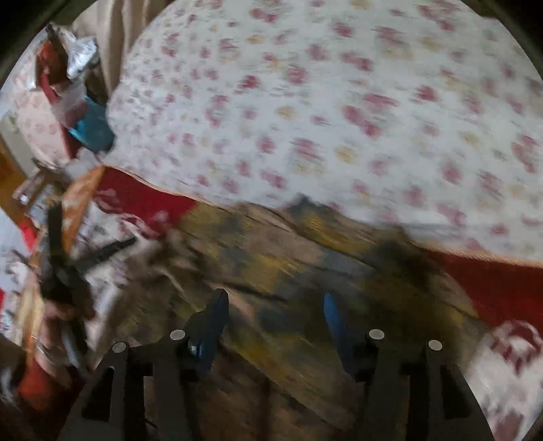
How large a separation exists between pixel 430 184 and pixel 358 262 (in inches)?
5.75

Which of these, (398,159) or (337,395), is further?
(398,159)

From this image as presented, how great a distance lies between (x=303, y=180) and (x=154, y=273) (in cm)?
28.9

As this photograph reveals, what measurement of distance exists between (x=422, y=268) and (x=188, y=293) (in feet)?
1.04

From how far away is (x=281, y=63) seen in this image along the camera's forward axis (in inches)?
9.38

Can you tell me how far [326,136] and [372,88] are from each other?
4.09 inches

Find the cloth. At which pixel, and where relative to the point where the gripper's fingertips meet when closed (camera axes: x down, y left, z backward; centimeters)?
(288, 244), offset (-3.1, -2.0, -14.7)

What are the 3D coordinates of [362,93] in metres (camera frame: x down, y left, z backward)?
(-0.204, -0.124, -0.217)

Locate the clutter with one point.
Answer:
(78, 102)

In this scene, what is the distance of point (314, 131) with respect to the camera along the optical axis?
0.27m

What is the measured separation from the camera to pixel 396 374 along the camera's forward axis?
2.01 inches

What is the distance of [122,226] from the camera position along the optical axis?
0.47 m

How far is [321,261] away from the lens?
249 mm

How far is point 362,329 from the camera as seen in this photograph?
0.08 meters

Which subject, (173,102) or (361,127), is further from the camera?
(173,102)

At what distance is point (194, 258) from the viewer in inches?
12.20

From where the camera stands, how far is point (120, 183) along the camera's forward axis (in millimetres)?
493

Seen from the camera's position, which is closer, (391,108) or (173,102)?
(391,108)

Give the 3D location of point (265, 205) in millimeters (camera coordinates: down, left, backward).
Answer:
(-62, 13, -365)
